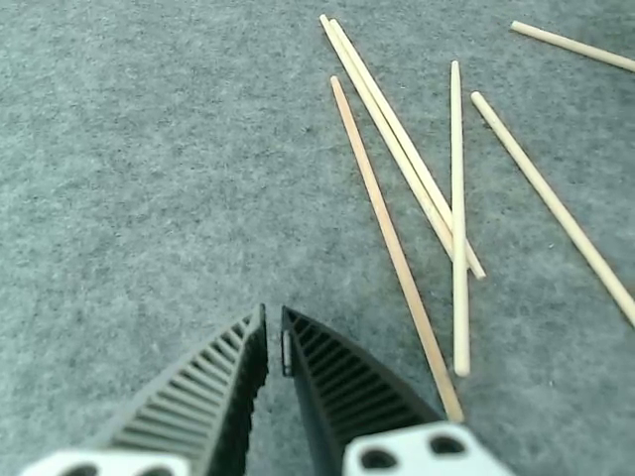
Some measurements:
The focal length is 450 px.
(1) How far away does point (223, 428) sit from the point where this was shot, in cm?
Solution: Approx. 8.4 centimeters
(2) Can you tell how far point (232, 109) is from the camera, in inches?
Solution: Approx. 9.8 inches
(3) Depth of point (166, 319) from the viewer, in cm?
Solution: Approx. 18.5 centimeters
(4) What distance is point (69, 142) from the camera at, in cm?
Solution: Approx. 23.4 centimeters
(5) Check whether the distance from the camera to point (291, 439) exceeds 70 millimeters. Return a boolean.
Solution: True
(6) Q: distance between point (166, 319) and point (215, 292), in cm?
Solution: Approx. 2.3 centimeters
